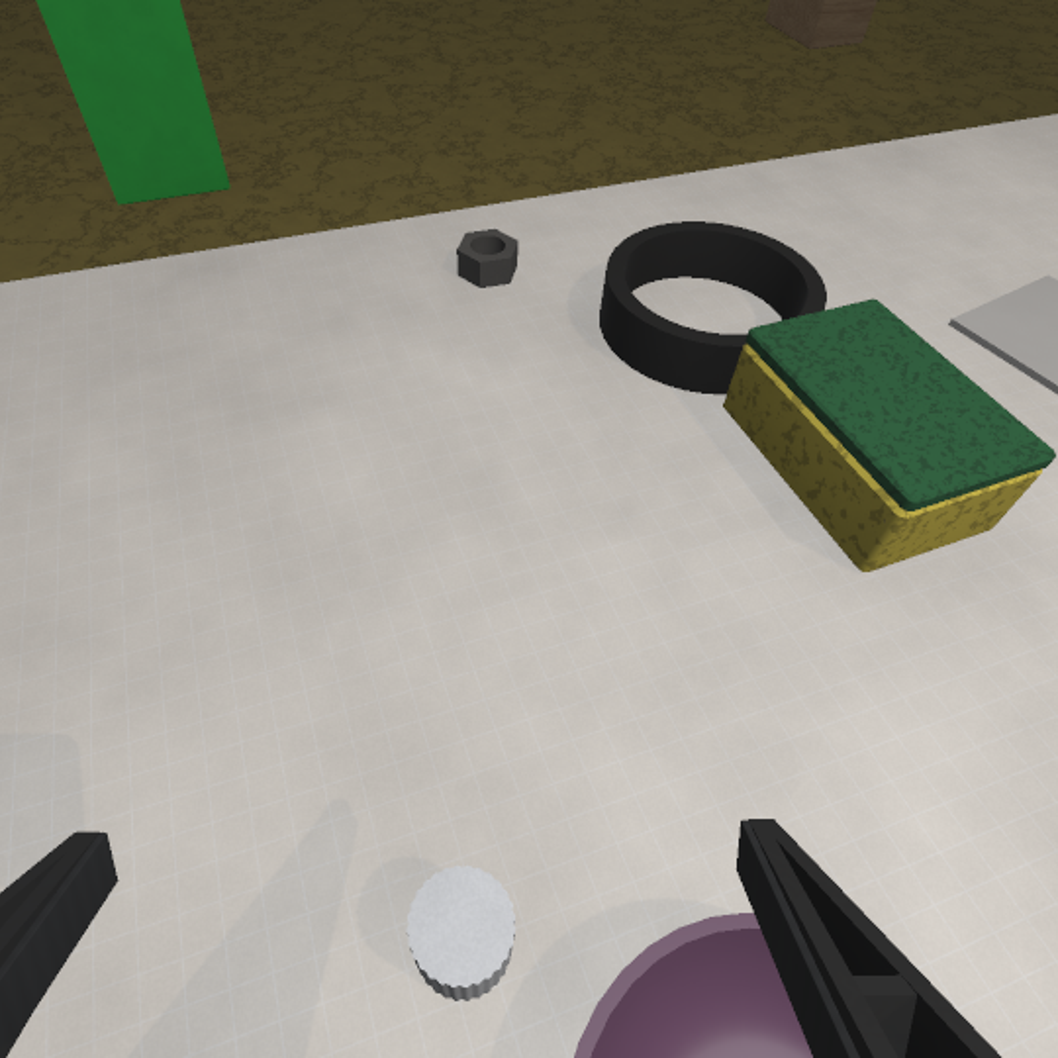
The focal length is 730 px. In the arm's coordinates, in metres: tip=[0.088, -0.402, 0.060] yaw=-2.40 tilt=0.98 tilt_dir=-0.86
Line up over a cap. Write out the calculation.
Cap: at (461, 931)
Spot straight below the gripper: (449, 964)
Gap right in the image ≈ 0.003 m
Gap up in the image ≈ 0.006 m
Image right, in the arm's axes = (cos(yaw), sin(yaw)) = (cos(-2.40), sin(-2.40)) = (-0.737, -0.675)
Image up, in the arm's axes = (-sin(yaw), cos(yaw)) = (0.675, -0.737)
Move = gap right × image right + gap up × image up = 0.003 × (-0.737, -0.675) + 0.006 × (0.675, -0.737) = (0.002, -0.006) m
New position = tip + move = (0.088, -0.402) + (0.002, -0.006) = (0.090, -0.408) m
Distance to move = √(0.002² + (-0.006)²) = 0.006 m
Lined up before the move (within 0.02 m)? 0.006 < 0.02, so yes
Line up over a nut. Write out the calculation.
Nut: at (486, 265)
Spot straight below the gripper: (449, 964)
Gap right in the image ≈ 0.010 m
Gap up in the image ≈ 0.276 m
Image right, in the arm's axes = (cos(yaw), sin(yaw)) = (cos(-2.40), sin(-2.40)) = (-0.737, -0.675)
Image up, in the arm's axes = (-sin(yaw), cos(yaw)) = (0.675, -0.737)
Move = gap right × image right + gap up × image up = 0.010 × (-0.737, -0.675) + 0.276 × (0.675, -0.737) = (0.179, -0.210) m
New position = tip + move = (0.088, -0.402) + (0.179, -0.210) = (0.267, -0.612) m
Distance to move = √(0.179² + (-0.210)²) = 0.276 m
Lined up before the move (within 0.02 m)? 0.276 ≥ 0.02, so no
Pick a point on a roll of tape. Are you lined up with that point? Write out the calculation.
Roll of tape: at (710, 261)
Spot straight below the gripper: (449, 964)
Gap right in the image ≈ 0.114 m
Gap up in the image ≈ 0.285 m
Image right, in the arm's axes = (cos(yaw), sin(yaw)) = (cos(-2.40), sin(-2.40)) = (-0.737, -0.675)
Image up, in the arm's axes = (-sin(yaw), cos(yaw)) = (0.675, -0.737)
Move = gap right × image right + gap up × image up = 0.114 × (-0.737, -0.675) + 0.285 × (0.675, -0.737) = (0.108, -0.287) m
New position = tip + move = (0.088, -0.402) + (0.108, -0.287) = (0.196, -0.689) m
Distance to move = √(0.108² + (-0.287)²) = 0.307 m
Lined up (within 0.02 m)? 0.307 ≥ 0.02, so no
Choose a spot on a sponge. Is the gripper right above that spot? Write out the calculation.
Sponge: at (880, 433)
Spot straight below the gripper: (449, 964)
Gap right in the image ≈ 0.133 m
Gap up in the image ≈ 0.140 m
Image right, in the arm's axes = (cos(yaw), sin(yaw)) = (cos(-2.40), sin(-2.40)) = (-0.737, -0.675)
Image up, in the arm's axes = (-sin(yaw), cos(yaw)) = (0.675, -0.737)
Move = gap right × image right + gap up × image up = 0.133 × (-0.737, -0.675) + 0.140 × (0.675, -0.737) = (-0.004, -0.193) m
New position = tip + move = (0.088, -0.402) + (-0.004, -0.193) = (0.084, -0.595) m
Distance to move = √((-0.004)² + (-0.193)²) = 0.193 m
Lined up (within 0.02 m)? 0.193 ≥ 0.02, so no
